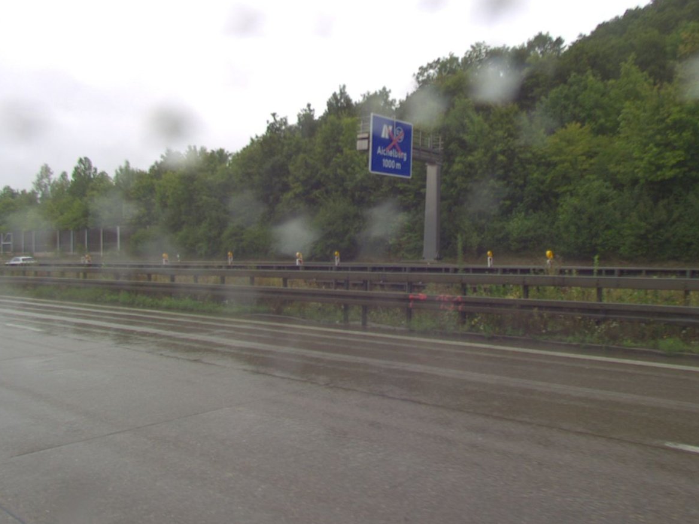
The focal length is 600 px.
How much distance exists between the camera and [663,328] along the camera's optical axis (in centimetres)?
953

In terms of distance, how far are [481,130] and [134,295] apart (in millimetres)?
28925

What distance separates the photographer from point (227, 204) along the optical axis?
62.2 metres

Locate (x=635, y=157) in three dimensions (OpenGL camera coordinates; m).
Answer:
(17.19, 6.11, -35.78)

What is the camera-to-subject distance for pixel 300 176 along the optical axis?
52230 millimetres

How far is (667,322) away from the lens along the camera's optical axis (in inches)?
371

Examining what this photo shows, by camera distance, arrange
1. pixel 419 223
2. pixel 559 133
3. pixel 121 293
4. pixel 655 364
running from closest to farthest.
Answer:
pixel 655 364, pixel 121 293, pixel 559 133, pixel 419 223

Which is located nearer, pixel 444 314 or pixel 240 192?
pixel 444 314

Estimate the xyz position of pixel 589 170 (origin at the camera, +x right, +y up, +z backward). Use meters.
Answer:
(15.28, 5.68, -38.02)

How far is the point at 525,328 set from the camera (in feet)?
35.2

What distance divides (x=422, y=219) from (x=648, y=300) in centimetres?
3267

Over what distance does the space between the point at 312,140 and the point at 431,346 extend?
46752mm

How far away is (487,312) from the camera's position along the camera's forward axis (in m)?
11.4

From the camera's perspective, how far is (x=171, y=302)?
1758 cm

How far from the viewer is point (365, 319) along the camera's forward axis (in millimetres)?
14647

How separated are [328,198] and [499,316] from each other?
133 ft

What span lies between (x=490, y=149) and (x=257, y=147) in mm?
33635

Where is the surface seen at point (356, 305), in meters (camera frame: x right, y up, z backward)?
(0.18, -1.07, -14.94)

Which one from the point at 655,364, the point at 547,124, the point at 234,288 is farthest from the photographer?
the point at 547,124

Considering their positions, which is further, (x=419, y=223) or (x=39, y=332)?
(x=419, y=223)

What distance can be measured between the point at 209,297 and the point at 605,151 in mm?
29392

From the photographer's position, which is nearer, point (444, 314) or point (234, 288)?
point (444, 314)

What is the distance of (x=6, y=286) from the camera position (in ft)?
88.6
